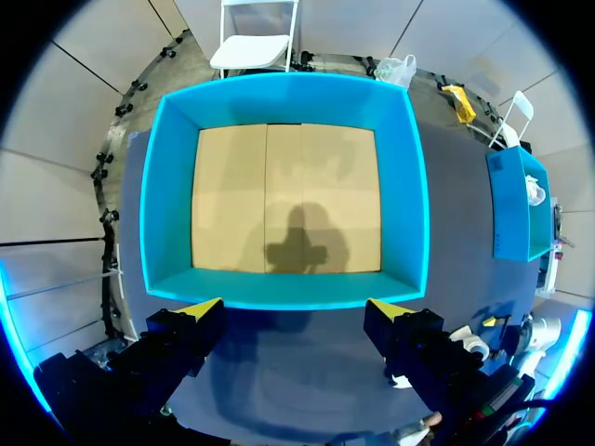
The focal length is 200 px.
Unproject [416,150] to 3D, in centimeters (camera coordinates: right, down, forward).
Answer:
(15.8, -10.1, 20.7)

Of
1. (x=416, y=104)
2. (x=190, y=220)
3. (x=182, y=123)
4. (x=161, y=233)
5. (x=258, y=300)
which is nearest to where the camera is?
(x=258, y=300)

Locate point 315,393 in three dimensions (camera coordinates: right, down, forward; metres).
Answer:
(0.047, 0.396, 0.343)

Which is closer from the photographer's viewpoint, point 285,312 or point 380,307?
point 380,307

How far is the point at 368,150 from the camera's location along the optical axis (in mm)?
341

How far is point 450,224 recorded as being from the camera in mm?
346

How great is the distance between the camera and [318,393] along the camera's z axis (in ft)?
1.127

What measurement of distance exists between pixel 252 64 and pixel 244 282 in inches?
36.53

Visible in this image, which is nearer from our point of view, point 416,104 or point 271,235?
point 271,235

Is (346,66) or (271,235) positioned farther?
(346,66)

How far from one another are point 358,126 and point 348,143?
45mm

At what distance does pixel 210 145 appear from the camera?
33.9 cm

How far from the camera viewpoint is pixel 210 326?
0.081 m

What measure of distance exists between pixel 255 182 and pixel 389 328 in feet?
1.039

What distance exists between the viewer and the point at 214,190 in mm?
339

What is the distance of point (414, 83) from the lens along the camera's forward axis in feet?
3.683

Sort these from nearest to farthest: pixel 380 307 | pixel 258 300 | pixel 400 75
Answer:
pixel 380 307 → pixel 258 300 → pixel 400 75

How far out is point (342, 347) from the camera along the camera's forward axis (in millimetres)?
344

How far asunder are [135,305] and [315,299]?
1.498 feet

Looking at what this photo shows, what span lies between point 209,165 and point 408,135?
1.128ft

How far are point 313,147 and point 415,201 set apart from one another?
0.204m

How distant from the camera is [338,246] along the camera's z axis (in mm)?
340

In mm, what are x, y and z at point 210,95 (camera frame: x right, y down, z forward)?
(-130, -202, 229)
